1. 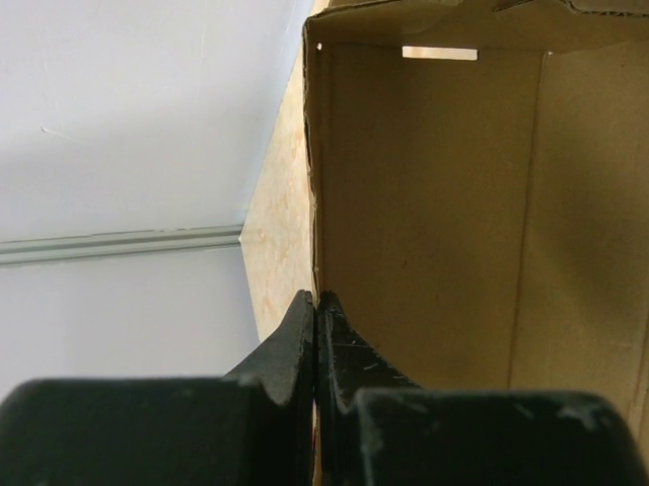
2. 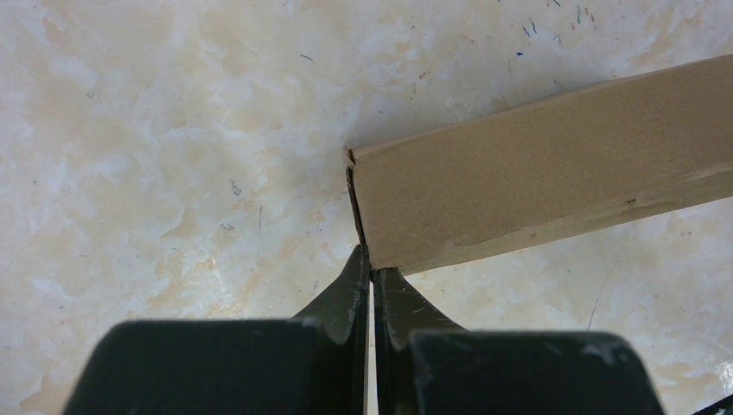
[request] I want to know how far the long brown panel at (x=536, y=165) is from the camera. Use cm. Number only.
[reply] 12.6
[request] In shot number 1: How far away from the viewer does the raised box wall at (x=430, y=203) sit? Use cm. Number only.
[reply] 18.2
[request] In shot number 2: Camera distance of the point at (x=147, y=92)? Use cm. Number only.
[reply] 22.0
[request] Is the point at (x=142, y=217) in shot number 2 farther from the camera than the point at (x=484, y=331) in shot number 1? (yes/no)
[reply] Yes.
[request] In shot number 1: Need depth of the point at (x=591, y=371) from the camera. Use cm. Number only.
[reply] 15.8
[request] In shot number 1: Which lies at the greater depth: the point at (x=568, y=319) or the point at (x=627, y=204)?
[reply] point at (x=568, y=319)
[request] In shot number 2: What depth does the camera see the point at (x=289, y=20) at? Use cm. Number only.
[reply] 21.9
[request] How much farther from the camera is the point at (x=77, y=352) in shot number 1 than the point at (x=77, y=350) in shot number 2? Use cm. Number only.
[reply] 39.8
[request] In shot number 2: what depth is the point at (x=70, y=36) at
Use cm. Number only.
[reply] 21.2
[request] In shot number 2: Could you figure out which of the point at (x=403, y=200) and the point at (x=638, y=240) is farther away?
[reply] point at (x=638, y=240)
